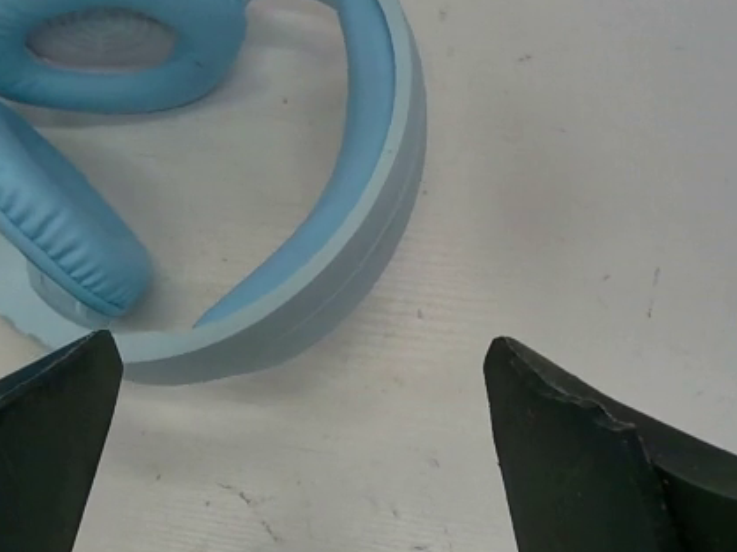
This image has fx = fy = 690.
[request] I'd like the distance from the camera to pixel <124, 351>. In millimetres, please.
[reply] approximately 210 mm
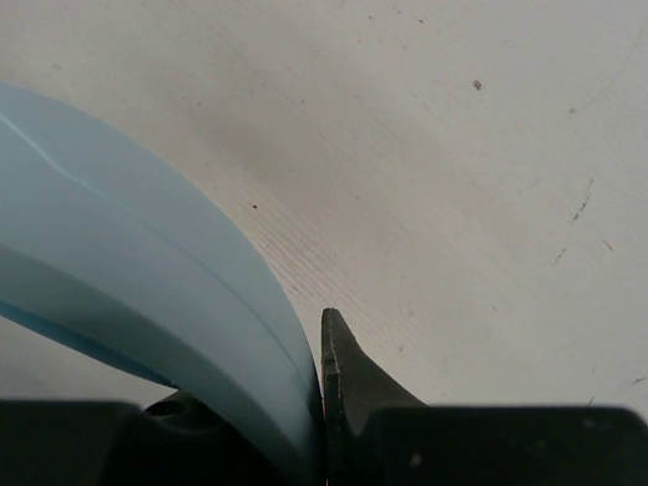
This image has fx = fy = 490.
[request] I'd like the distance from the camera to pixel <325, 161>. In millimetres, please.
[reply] approximately 302 mm
